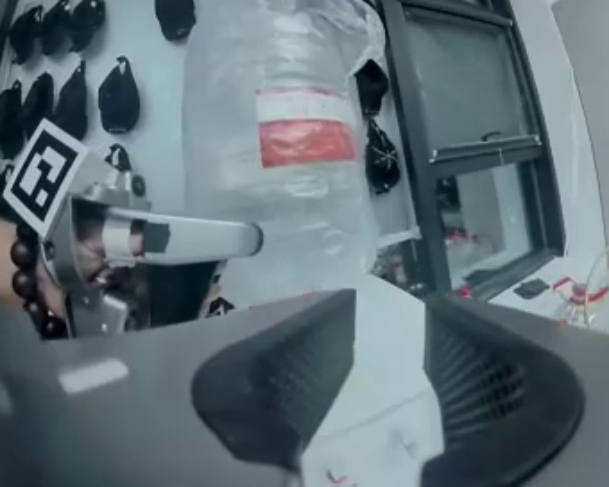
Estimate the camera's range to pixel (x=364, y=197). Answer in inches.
15.4 inches
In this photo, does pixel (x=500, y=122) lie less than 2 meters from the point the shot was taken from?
yep
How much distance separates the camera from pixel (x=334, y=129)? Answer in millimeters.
344 millimeters
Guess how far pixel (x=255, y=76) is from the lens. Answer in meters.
0.314 meters
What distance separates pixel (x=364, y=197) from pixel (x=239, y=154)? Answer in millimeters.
185 millimeters
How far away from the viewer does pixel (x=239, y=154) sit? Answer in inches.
13.2 inches
